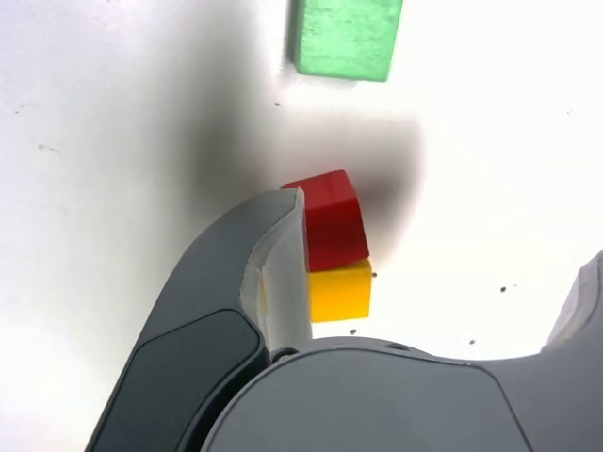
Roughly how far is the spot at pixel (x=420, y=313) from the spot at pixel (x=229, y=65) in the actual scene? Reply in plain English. The real-world distance between the spot at pixel (x=420, y=313) and the spot at pixel (x=229, y=65) is approximately 8.9 in.
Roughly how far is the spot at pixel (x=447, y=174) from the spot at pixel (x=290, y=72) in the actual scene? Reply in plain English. The real-world distance between the spot at pixel (x=447, y=174) and the spot at pixel (x=290, y=72) is approximately 4.6 in.
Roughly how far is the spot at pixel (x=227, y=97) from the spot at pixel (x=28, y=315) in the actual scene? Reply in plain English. The real-world distance between the spot at pixel (x=227, y=97) and the spot at pixel (x=28, y=315) is approximately 8.5 in.
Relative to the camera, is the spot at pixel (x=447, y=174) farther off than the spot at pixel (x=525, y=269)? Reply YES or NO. NO
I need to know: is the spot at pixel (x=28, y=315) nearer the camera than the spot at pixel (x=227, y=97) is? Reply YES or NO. NO
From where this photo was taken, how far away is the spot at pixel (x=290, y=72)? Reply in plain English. The spot at pixel (x=290, y=72) is at a depth of 7.7 in.
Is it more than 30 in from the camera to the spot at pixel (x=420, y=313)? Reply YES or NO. NO
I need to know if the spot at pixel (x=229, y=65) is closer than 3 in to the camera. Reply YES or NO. NO
